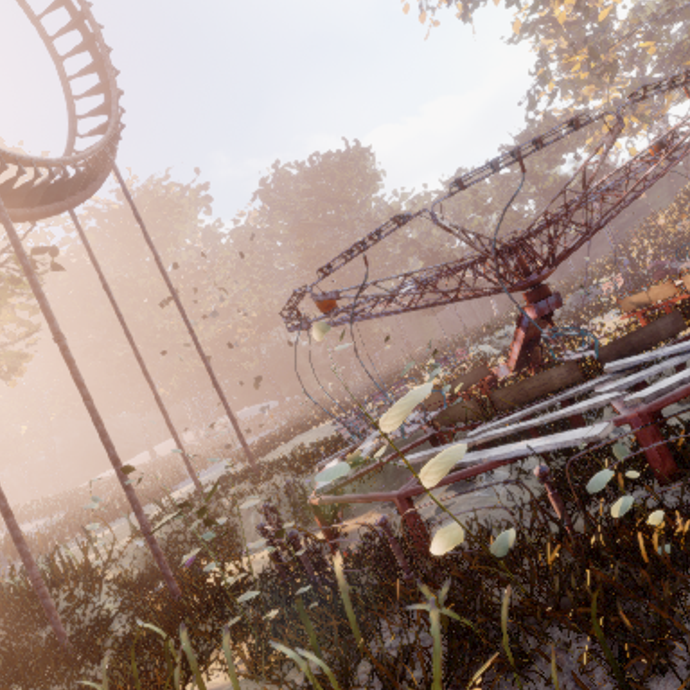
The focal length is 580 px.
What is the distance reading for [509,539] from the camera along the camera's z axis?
498 cm

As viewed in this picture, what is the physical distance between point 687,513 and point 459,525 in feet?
6.60

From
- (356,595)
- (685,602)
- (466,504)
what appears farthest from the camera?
(466,504)

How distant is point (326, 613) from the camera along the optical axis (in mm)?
7193

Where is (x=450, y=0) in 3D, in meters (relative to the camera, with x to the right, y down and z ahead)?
(7.18, -23.22, 37.90)

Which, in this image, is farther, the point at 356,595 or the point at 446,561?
the point at 356,595

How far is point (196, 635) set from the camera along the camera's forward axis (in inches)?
346

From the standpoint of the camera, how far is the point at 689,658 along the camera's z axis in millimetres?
3766

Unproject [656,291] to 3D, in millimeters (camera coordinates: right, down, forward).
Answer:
(7452, -1272, 13285)

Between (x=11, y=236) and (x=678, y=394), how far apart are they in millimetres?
11587

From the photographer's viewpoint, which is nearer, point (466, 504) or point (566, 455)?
point (466, 504)

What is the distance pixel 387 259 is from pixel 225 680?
201 ft

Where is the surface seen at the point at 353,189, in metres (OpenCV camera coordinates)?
(1.17, -18.77, 68.81)

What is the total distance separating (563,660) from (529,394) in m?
5.02

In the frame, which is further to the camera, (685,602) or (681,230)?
(681,230)

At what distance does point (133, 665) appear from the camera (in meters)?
7.08

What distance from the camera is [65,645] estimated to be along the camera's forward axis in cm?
1084

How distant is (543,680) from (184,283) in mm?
68396

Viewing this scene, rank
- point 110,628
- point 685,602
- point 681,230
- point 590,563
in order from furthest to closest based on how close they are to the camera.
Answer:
point 681,230, point 110,628, point 590,563, point 685,602

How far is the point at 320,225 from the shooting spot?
69864 mm

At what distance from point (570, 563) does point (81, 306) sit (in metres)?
63.9

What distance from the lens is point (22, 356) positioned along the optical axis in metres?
26.0

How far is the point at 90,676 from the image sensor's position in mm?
10179
